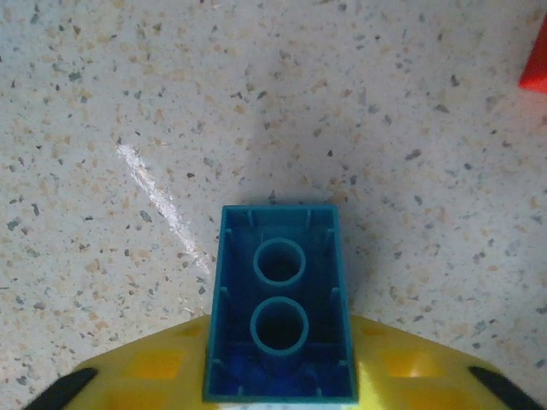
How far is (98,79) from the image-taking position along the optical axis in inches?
3.95

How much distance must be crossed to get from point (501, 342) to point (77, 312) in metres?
0.136

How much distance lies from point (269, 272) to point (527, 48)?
0.296ft

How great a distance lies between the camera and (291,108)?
0.095 m

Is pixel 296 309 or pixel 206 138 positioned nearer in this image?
pixel 296 309

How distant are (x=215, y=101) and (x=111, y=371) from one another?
72 mm

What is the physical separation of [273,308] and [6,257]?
0.099m

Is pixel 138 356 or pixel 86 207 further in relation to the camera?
pixel 86 207

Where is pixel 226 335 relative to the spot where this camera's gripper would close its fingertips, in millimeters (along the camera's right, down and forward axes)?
(-13, -3, -10)

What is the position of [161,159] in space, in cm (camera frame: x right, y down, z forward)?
(-3.4, -1.5, 10.2)

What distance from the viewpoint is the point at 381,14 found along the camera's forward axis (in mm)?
89

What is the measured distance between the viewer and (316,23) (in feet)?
0.298

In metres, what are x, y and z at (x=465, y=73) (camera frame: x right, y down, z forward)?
(0.051, -0.036, 0.089)

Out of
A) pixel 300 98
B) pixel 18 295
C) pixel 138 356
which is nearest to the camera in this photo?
pixel 138 356

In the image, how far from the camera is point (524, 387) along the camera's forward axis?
10.0cm

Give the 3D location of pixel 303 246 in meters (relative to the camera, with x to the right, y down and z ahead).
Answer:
(0.008, 0.011, 0.094)

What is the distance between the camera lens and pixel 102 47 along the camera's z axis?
9.9cm

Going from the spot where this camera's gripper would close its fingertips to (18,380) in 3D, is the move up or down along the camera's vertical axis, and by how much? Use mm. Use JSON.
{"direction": "down", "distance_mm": 28}

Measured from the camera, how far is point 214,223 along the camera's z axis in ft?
0.338

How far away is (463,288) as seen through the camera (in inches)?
3.84

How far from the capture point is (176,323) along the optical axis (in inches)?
4.32

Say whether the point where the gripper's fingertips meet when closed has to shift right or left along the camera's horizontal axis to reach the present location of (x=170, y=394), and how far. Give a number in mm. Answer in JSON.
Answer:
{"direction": "left", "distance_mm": 19}

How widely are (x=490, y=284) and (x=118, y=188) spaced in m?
0.116

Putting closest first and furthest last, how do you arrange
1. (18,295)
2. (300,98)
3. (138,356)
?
(138,356)
(300,98)
(18,295)

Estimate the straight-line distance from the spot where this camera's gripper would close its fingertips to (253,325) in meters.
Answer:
0.023

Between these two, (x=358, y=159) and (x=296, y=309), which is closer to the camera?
(x=296, y=309)

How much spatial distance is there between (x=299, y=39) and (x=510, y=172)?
0.069 metres
